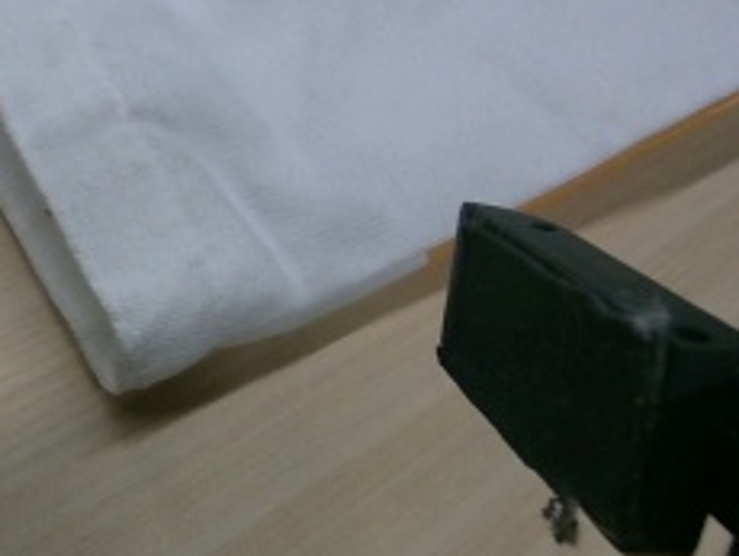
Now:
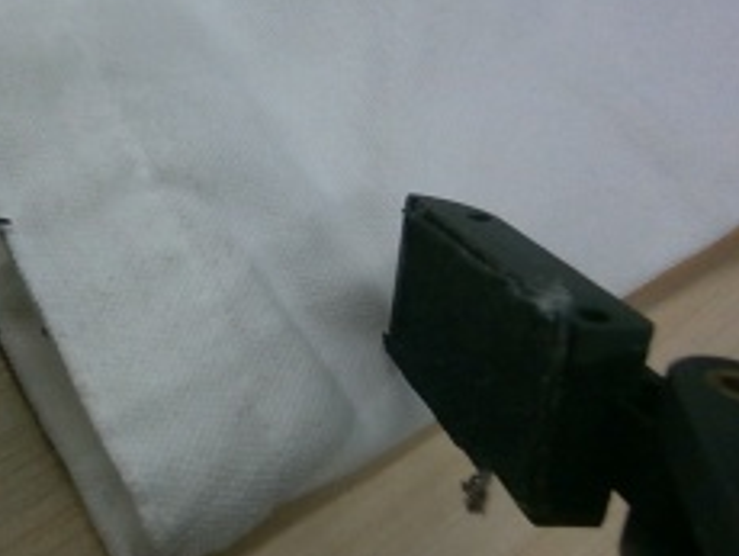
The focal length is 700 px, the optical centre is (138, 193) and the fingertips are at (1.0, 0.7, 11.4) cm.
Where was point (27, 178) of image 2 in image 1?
[36, 115]
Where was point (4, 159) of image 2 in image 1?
[20, 102]
